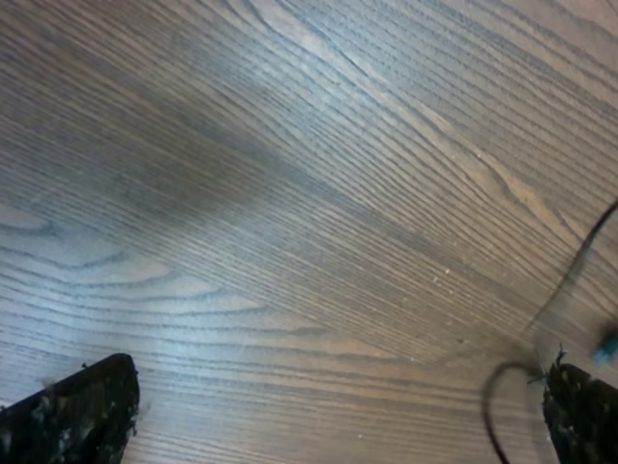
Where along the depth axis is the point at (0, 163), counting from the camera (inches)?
Looks like 8.8 inches.

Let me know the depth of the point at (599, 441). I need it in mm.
About 73 millimetres from the camera.

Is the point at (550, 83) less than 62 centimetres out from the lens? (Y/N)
Y

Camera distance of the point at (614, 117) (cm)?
That's 28.7 centimetres.

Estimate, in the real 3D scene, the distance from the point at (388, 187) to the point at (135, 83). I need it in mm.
Looks like 156 millimetres.

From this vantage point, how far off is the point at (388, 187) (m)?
0.271 metres or so.

